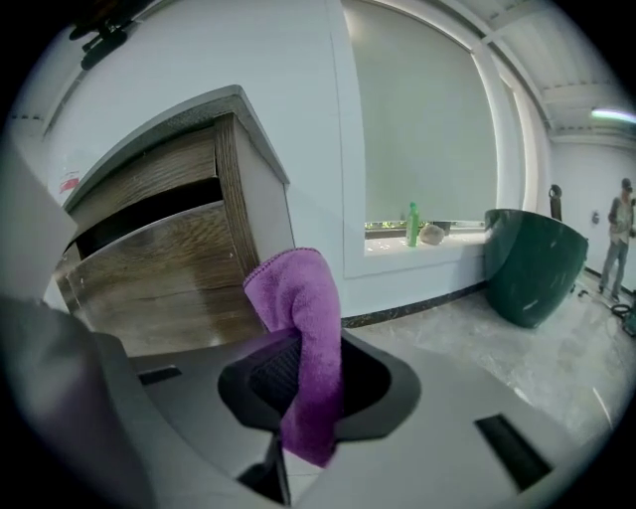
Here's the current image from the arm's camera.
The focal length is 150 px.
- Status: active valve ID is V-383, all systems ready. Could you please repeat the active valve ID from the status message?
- The active valve ID is V-383.
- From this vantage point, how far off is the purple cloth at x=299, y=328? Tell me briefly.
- Somewhere near 0.093 metres.
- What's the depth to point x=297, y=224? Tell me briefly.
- 0.583 metres from the camera.
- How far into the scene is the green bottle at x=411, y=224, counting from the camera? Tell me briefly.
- I'd say 0.724 metres.
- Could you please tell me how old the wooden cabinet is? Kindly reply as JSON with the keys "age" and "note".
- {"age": null, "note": "The cabinet's age can't be told from the photo."}
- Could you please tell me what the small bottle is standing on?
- The window sill.
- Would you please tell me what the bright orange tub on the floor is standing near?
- The tub on the floor is dark green, not orange, and it stands near the window.
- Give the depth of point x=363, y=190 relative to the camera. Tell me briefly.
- It's 0.570 metres away.
